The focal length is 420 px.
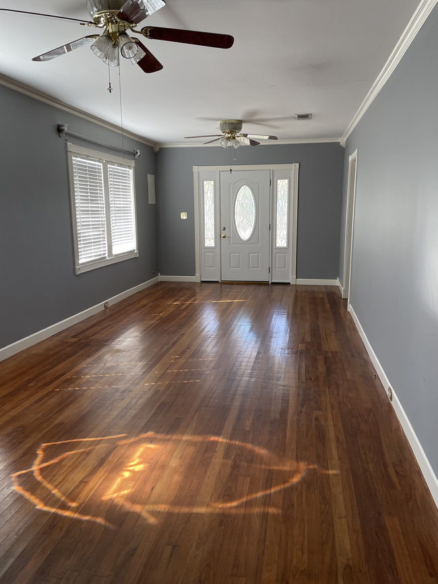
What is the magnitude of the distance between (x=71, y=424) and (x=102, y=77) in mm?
3135

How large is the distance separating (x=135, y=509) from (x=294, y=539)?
2.56ft

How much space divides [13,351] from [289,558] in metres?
3.49

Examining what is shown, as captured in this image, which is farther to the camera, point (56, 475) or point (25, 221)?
point (25, 221)

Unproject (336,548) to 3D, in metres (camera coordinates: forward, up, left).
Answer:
(1.81, -1.12, -0.51)

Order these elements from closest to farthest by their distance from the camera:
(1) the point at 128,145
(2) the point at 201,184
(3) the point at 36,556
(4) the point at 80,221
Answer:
(3) the point at 36,556 → (4) the point at 80,221 → (1) the point at 128,145 → (2) the point at 201,184

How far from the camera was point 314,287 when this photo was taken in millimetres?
7785

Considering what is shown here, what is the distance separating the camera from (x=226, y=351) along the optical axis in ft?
14.3

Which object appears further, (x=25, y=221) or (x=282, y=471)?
(x=25, y=221)

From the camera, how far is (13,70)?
147 inches

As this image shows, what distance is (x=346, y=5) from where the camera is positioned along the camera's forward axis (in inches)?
101

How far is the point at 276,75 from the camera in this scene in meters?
3.82

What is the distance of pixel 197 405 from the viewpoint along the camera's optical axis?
316 cm

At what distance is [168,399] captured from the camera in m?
3.28

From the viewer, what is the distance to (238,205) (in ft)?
26.4

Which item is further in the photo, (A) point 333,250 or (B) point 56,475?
(A) point 333,250

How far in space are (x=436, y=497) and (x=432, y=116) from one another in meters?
2.02

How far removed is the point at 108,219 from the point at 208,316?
2119 mm

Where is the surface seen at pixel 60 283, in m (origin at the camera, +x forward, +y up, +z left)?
(5.05, 0.11, 1.92)

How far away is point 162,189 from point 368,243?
16.2 ft

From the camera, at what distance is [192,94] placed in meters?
4.49

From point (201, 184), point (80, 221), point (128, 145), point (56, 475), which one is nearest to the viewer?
point (56, 475)

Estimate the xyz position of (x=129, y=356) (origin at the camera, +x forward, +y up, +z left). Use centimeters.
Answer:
(424, -66, 91)
